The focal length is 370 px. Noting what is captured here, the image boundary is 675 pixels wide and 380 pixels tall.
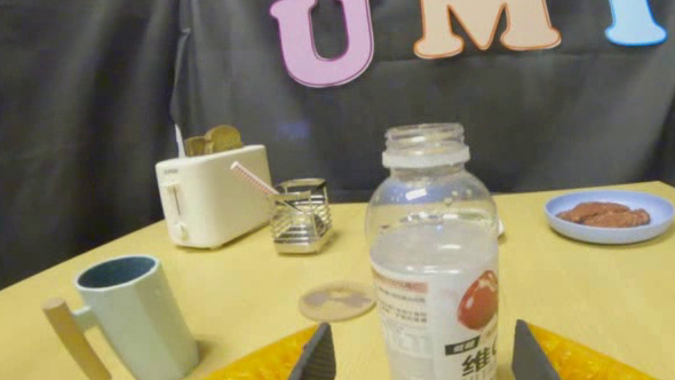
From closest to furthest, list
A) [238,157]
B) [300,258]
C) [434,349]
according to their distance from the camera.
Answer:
[434,349]
[300,258]
[238,157]

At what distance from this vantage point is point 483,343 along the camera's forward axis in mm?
149

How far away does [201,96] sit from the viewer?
41.38 inches

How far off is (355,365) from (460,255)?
16.9cm

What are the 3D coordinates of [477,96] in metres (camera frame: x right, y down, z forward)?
(0.295, -0.234, 0.746)

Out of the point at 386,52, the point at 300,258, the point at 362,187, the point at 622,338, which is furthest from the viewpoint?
the point at 362,187

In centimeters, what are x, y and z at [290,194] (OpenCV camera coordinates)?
(-6.4, 0.6, 49.9)

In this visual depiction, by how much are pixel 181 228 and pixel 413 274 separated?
526 millimetres

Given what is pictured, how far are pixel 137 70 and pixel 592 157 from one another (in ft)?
3.923

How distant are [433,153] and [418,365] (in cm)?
11.1

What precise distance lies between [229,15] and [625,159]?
1.130 metres

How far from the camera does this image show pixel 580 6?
23.73 inches

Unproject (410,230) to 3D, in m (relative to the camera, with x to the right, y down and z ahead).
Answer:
(0.028, 0.019, 0.146)

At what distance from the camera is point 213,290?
1.410 feet

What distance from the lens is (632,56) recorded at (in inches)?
22.64

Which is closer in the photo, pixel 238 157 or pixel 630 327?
pixel 630 327

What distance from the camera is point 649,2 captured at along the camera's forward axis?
52.1 cm

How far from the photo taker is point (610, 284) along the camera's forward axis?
0.847 ft

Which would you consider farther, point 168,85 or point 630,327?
point 168,85

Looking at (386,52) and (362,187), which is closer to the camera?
(386,52)

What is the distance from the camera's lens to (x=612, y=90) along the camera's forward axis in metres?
0.613

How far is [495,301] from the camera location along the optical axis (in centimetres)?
14.9

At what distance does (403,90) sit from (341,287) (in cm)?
59.5
